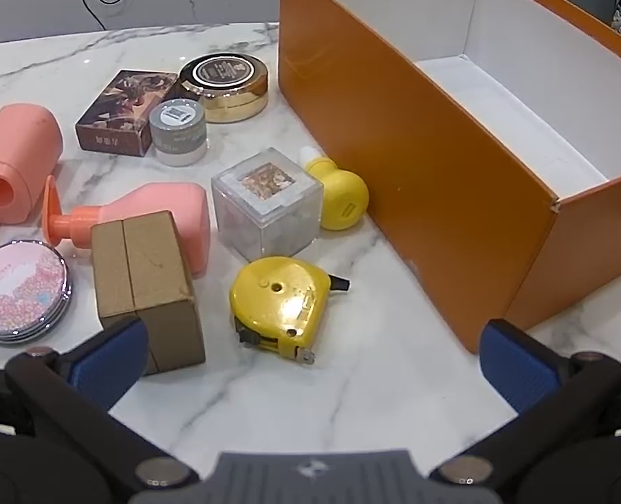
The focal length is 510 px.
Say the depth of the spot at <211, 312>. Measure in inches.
11.3

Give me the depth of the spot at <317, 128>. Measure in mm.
382

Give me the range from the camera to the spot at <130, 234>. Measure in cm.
24.2

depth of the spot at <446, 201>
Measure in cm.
25.3

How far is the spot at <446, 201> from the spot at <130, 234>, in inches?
6.2

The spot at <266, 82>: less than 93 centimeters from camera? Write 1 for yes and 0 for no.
1

